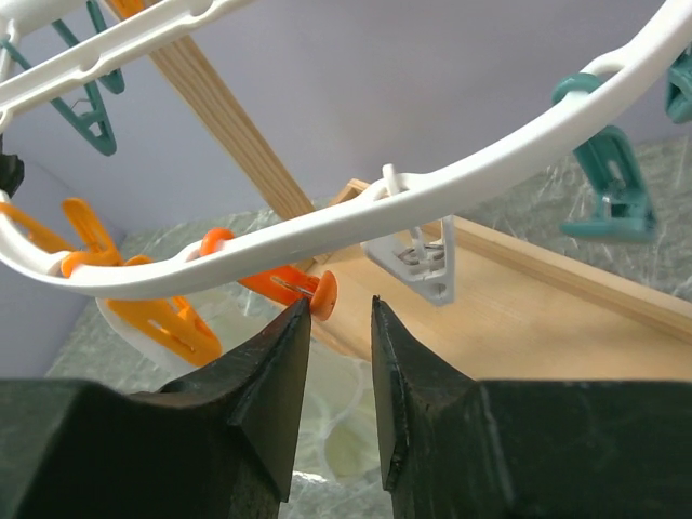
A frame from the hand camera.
Need the camera-distance difference: pixel (x=524, y=350) minus pixel (x=256, y=492). (in cm)
38.7 cm.

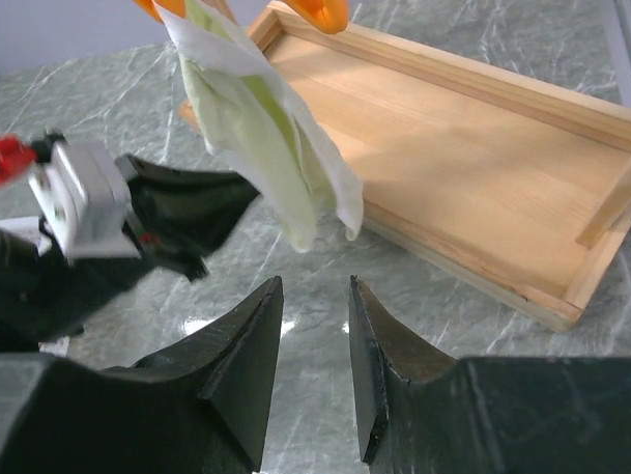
Need the camera-distance difference: pixel (x=283, y=277) minus pixel (x=240, y=148). (in cm)
28.3 cm.

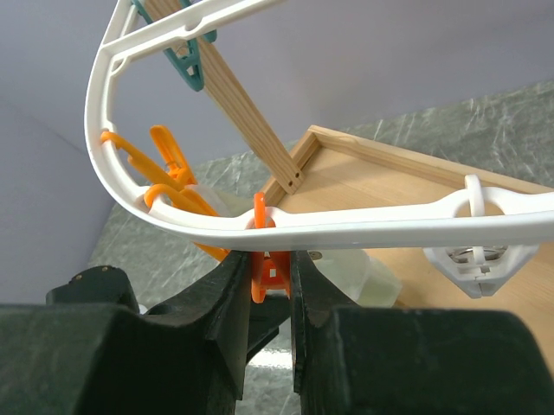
Need the camera-distance difference: pixel (x=50, y=163) minus pixel (x=515, y=38). (in cm)
36.2 cm.

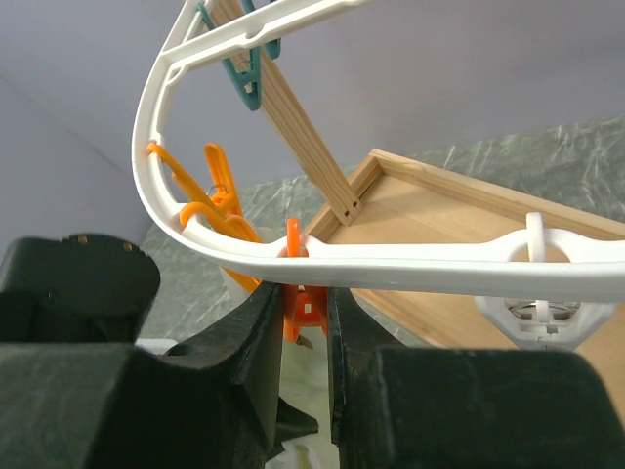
Need the camera-distance difference: pixel (x=333, y=230) minus pixel (x=269, y=85). (in cm)
19.8 cm.

